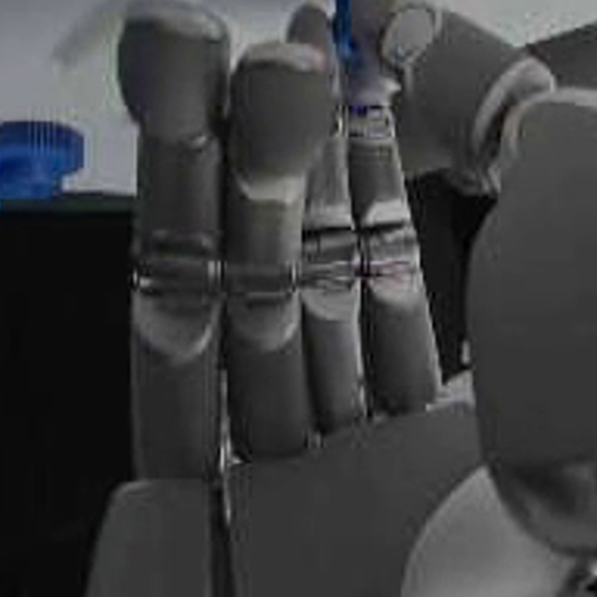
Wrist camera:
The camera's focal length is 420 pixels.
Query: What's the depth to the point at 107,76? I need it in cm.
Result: 15.9 cm.
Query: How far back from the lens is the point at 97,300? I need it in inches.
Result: 31.0 in.
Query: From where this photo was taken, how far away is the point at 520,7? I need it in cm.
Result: 14.7 cm.
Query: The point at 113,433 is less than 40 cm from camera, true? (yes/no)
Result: No.
